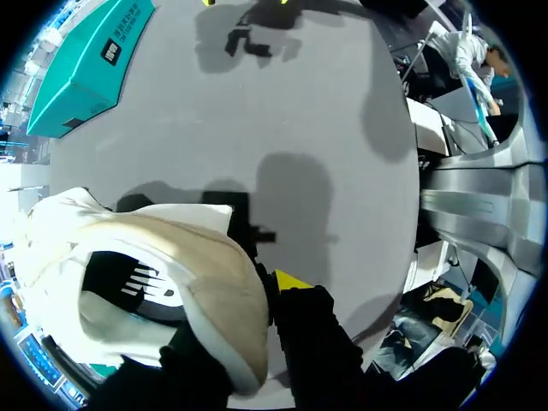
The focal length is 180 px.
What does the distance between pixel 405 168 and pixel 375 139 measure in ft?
0.298

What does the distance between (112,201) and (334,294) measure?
0.458 meters

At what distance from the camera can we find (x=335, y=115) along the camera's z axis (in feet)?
0.849

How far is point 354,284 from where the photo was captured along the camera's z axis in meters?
0.292

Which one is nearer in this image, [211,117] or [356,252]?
[211,117]

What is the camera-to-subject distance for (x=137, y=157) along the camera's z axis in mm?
250

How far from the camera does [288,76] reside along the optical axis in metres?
0.248

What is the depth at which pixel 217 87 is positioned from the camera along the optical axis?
0.245 m

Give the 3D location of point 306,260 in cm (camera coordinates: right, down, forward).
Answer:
(6.5, 9.2, 28.2)

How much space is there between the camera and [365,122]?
0.262 metres

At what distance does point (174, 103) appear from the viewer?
0.244 metres

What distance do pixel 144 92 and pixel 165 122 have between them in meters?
0.097

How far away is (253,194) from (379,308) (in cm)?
37.9

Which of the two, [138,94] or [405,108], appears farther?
[405,108]

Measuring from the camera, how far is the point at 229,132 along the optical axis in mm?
255

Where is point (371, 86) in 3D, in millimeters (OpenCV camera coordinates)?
(205, -231, 254)

